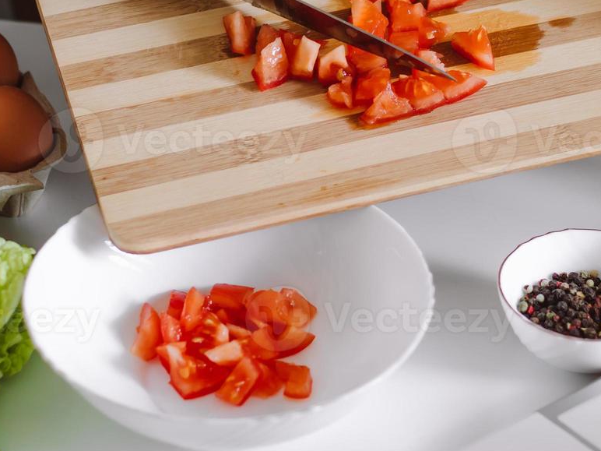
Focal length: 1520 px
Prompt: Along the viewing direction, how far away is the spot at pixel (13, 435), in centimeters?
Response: about 68.6 centimeters

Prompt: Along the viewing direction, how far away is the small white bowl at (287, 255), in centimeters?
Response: about 74.4 centimeters

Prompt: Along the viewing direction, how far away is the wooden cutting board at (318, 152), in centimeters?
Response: about 72.6 centimeters

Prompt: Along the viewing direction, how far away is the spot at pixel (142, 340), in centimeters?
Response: about 68.8 centimeters

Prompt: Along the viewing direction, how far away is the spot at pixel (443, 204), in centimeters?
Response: about 80.4 centimeters

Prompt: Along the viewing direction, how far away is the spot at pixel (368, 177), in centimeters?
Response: about 71.4 centimeters

